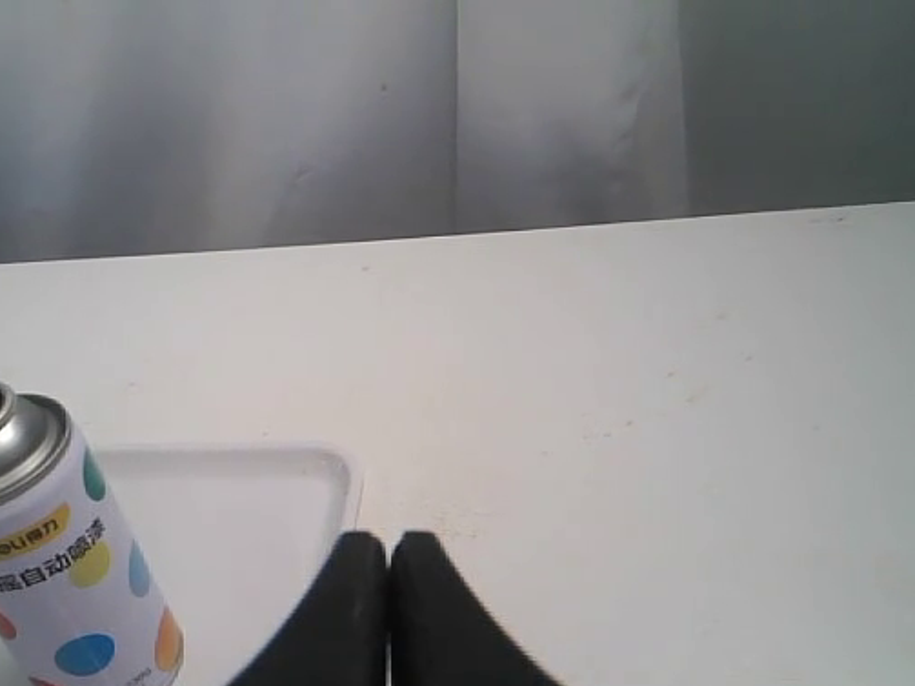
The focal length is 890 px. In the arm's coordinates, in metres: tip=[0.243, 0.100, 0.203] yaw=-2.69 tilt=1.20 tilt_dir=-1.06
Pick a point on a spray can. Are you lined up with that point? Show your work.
Spray can: at (40, 574)
Where the gripper would land, going straight down: below the picture
Error right in the picture ≈ -0.133 m
Error up in the picture ≈ 0.125 m
Picture right, in the arm's axes = (cos(yaw), sin(yaw)) = (cos(-2.69), sin(-2.69)) = (-0.900, -0.436)
Picture up, in the arm's axes = (-sin(yaw), cos(yaw)) = (0.436, -0.900)
Move = error right · picture right + error up · picture up = -0.133 · (-0.900, -0.436) + 0.125 · (0.436, -0.900) = (0.174, -0.055) m
New position = tip + move = (0.243, 0.100) + (0.174, -0.055) = (0.417, 0.045) m
Distance to move = √(0.174² + (-0.055)²) = 0.182 m
Lined up (within 0.02 m)? 0.182 ≥ 0.02, so no
